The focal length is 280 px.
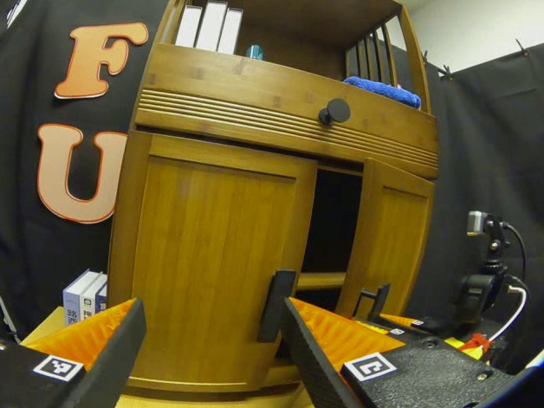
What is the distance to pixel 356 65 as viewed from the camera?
80.8 centimetres

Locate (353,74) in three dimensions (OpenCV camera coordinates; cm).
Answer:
(30.0, -47.7, 82.1)

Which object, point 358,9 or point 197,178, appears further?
point 358,9

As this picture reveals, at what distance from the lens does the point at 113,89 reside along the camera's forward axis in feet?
2.080

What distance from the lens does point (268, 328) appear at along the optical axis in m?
0.371

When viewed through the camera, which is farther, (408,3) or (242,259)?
(408,3)

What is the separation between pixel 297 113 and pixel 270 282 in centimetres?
28.1

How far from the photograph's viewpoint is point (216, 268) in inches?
14.53

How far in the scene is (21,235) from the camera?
2.069ft

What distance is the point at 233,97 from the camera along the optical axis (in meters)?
0.354

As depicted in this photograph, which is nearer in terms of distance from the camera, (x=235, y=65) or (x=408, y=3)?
(x=235, y=65)

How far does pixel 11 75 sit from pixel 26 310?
3.262ft

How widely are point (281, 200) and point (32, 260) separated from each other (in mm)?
872

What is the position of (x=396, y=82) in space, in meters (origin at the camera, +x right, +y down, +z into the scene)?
(0.337, -0.330, 0.600)

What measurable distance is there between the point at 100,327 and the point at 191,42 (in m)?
0.513

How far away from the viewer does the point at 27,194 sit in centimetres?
60.9

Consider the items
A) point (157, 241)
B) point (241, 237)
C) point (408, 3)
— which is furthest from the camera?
point (408, 3)

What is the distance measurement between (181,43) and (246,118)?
23.9cm

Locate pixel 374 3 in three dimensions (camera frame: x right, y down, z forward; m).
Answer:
(0.340, -0.616, 0.558)

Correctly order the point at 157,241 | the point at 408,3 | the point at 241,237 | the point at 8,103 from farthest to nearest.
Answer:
the point at 408,3, the point at 8,103, the point at 241,237, the point at 157,241

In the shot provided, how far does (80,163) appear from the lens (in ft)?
2.094

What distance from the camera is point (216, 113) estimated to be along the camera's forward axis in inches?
13.65

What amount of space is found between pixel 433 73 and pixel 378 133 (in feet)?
3.412
